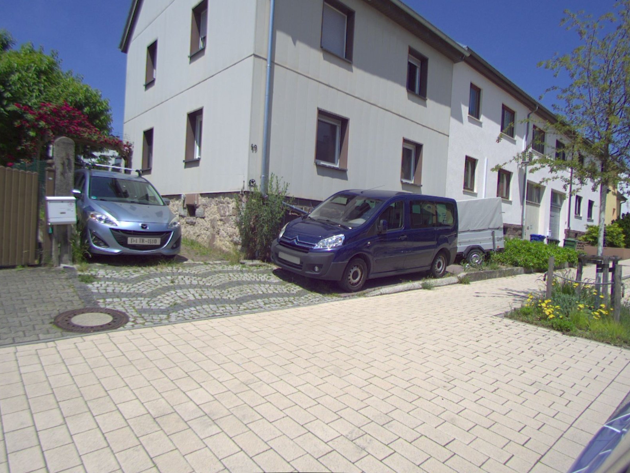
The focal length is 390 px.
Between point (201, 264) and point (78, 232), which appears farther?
point (201, 264)

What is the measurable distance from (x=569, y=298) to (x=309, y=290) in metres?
4.19

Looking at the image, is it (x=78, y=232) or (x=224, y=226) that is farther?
(x=224, y=226)

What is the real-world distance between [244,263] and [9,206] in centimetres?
404

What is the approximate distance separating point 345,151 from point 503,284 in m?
5.06

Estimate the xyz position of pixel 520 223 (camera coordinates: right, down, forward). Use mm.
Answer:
(10011, -616, 19432)

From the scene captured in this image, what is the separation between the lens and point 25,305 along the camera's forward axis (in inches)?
178

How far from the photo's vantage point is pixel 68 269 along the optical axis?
590 cm

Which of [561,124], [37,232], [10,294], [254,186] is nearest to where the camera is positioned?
[10,294]

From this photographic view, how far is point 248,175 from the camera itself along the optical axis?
8.41 meters

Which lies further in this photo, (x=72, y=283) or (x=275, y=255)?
(x=275, y=255)

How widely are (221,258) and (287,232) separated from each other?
1665 mm

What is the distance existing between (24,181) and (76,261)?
1.41m

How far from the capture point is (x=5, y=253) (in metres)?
5.63

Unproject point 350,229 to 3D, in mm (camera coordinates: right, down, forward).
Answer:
(647, -125, 7147)

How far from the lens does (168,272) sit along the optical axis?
21.8ft

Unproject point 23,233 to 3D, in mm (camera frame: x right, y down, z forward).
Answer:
(-4411, -35, 5779)

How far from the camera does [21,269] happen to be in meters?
5.66

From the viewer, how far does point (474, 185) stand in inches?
643

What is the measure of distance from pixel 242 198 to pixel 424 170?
23.6 feet

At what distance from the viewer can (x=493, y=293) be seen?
823cm

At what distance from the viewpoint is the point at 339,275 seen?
7.05 meters

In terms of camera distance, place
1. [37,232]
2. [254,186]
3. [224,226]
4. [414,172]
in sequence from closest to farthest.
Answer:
[37,232] → [254,186] → [224,226] → [414,172]
